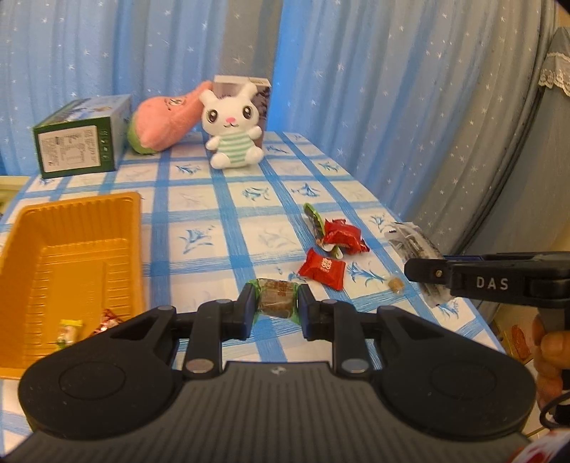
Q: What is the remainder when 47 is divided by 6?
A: The remainder is 5.
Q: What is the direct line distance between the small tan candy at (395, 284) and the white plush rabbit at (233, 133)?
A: 43 centimetres
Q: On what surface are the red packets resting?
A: A table with a blue-and-white checked cloth
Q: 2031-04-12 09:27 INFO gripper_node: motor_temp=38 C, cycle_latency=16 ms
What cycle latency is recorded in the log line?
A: The recorded cycle latency is 16 ms.
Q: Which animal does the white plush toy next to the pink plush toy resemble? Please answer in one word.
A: Rabbit
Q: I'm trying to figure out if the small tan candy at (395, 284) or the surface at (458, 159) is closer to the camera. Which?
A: The small tan candy at (395, 284)
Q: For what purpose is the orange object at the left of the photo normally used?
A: It is normally used to hold and organise small items.
